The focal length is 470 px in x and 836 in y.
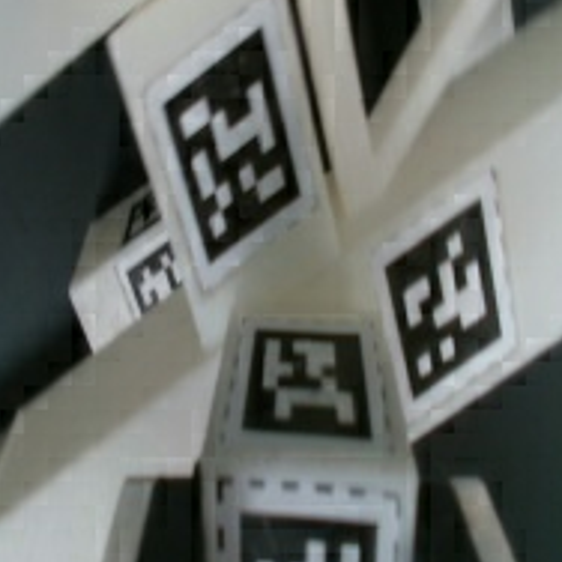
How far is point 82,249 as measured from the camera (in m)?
0.195

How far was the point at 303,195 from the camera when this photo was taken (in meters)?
0.092

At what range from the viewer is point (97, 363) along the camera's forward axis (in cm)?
12.2

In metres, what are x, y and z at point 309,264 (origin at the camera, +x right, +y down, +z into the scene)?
(0.006, -0.002, 0.095)

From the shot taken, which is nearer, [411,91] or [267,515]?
[267,515]

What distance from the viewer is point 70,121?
18.4cm

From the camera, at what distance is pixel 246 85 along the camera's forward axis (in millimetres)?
86

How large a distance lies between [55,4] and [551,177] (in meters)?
0.094

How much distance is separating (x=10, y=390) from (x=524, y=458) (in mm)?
234

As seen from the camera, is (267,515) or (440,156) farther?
(440,156)

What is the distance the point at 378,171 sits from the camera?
0.100 metres

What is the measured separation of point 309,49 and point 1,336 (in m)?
0.171

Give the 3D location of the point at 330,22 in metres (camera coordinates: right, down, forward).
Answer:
(0.010, -0.028, 0.092)

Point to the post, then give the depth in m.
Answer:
[309,387], 0.073 m

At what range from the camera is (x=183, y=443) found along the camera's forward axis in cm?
10.1

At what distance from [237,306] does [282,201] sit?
0.051 feet

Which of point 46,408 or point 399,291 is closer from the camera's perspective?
point 399,291

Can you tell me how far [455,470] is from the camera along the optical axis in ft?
0.732
